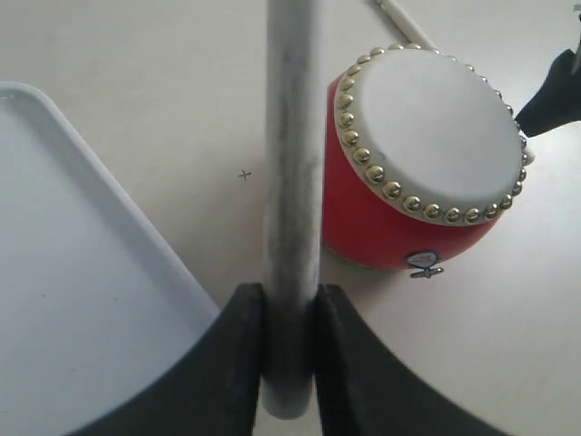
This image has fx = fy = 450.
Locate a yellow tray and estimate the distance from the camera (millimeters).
I can't see the yellow tray here.
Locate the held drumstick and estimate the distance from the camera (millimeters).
292,163, 101 millimeters
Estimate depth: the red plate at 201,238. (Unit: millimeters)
I can't see the red plate here.
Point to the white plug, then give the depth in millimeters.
This image doesn't seem to have a white plug in it.
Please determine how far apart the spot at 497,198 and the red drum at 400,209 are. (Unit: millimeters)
~56 millimeters
